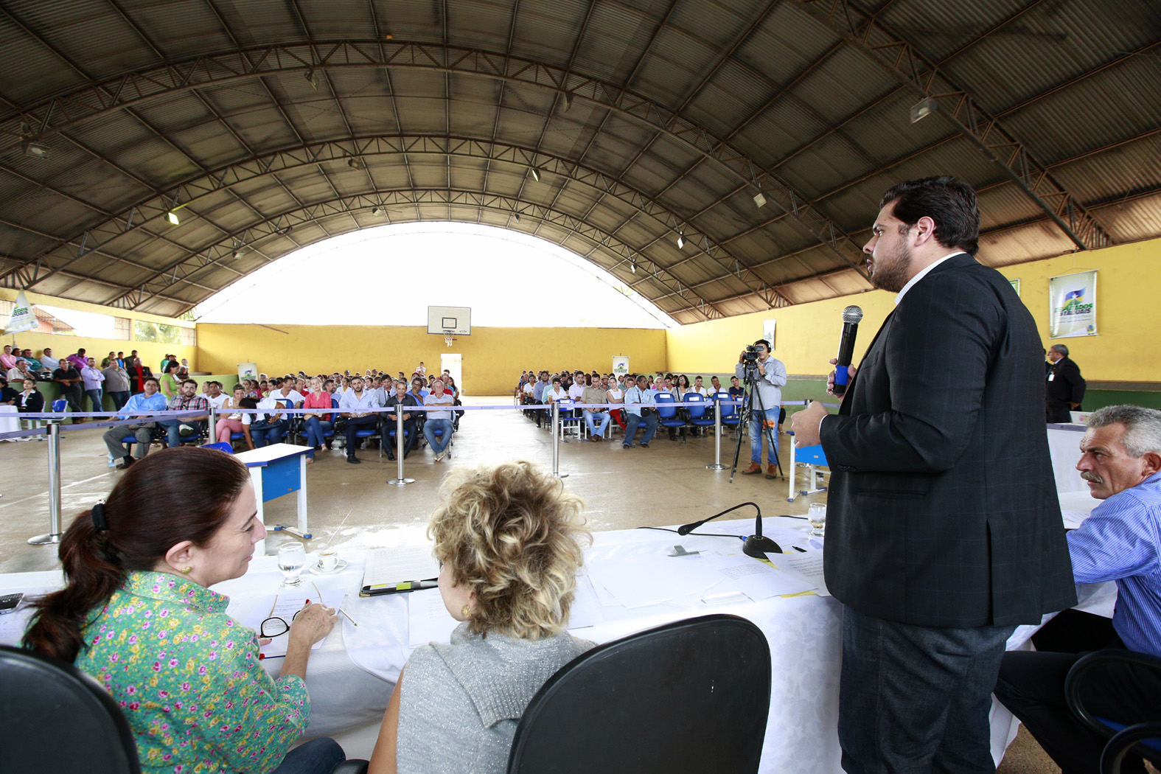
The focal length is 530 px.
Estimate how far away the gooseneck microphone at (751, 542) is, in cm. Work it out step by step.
Edges: (681, 535), (759, 506)
Actual size across the line of sight: about 24.4 cm
Apparent size = sqrt((759 - 681)^2 + (535 - 506)^2) = 83 px
Depth = focal length * actual size / apparent size = 530 * 24.4 / 83 = 155.8 cm
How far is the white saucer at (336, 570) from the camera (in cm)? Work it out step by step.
Edges: (308, 570), (347, 565)
Actual size across the line of sight: about 10.9 cm
Apparent size = sqrt((347 - 308)^2 + (570 - 565)^2) = 39 px
Depth = focal length * actual size / apparent size = 530 * 10.9 / 39 = 148.1 cm
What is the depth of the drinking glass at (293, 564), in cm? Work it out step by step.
Edges: (291, 542), (291, 588)
Actual size across the line of sight: about 11.6 cm
Apparent size = 588 - 542 = 46 px
Depth = focal length * actual size / apparent size = 530 * 11.6 / 46 = 133.7 cm
